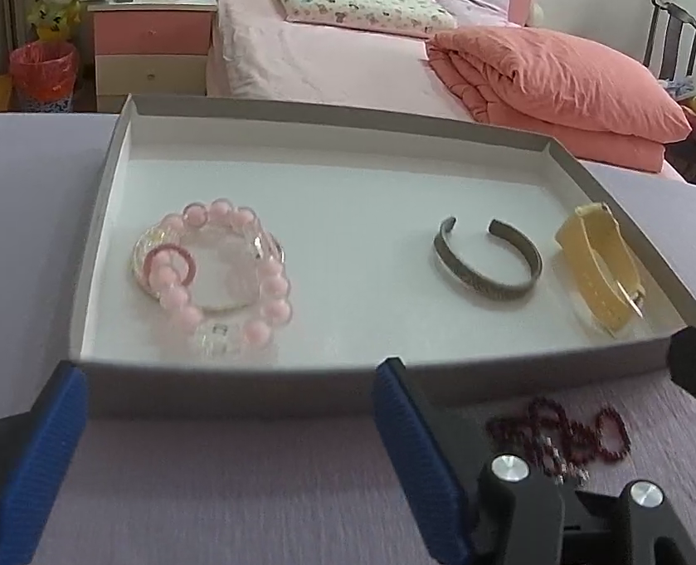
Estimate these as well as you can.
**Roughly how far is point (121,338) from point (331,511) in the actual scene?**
approx 10.5 cm

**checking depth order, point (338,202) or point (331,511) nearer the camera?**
Point (331,511) sits closer.

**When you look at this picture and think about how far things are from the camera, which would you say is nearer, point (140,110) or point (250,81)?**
That's point (140,110).

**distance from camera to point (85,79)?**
It's roughly 162.6 cm from the lens.

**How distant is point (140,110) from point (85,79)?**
That's roughly 172.4 cm.

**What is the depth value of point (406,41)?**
I'd estimate 160.3 cm.

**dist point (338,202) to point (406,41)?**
Around 153.5 cm, point to point.

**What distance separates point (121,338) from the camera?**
I'd say 18.7 cm.

